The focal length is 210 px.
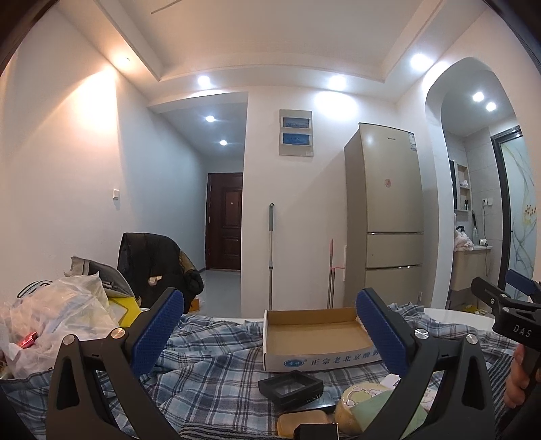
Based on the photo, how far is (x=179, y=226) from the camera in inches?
125.85

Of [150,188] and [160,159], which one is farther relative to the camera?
[160,159]

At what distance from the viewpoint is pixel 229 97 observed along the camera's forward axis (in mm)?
1961

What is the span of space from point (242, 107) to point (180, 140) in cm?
134.1

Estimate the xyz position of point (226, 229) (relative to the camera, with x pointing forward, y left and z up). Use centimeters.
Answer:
(448.4, 96.9, -3.1)

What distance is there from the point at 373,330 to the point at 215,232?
4.595 meters

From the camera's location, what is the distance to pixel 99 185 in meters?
1.360

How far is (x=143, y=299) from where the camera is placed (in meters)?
1.252

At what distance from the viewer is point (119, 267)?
122.9 cm

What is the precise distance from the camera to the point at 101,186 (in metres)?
1.387

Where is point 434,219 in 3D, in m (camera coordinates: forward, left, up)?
(1.415, -1.451, 0.080)

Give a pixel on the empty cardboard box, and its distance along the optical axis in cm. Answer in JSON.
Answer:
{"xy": [316, 333], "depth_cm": 41.8}

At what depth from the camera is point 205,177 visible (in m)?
4.448

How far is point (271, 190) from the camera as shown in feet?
6.001

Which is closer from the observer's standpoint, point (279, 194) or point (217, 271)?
point (279, 194)

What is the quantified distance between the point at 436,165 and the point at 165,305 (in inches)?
81.50

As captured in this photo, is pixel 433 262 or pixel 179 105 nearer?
pixel 433 262

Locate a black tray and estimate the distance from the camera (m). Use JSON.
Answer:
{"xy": [290, 387], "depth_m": 0.247}

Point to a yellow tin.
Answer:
(363, 400)

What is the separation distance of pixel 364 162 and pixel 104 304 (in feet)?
5.109
